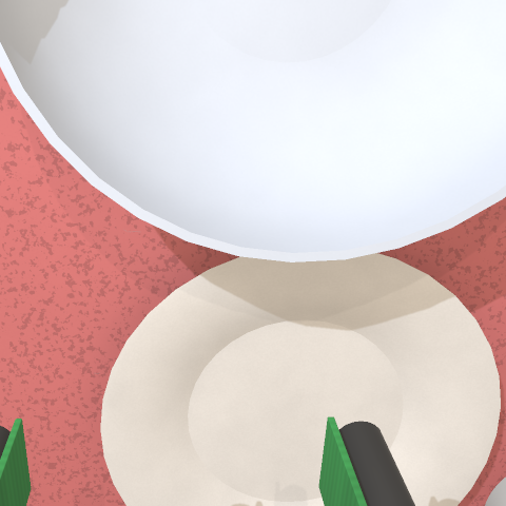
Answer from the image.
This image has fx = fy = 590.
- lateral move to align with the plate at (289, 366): 46 mm to the right.
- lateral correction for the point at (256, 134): 28 mm to the right.
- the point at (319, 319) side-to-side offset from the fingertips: 57 mm to the right.
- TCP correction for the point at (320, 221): 46 mm to the right and 29 mm up.
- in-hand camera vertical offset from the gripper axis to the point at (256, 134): 51 mm up.
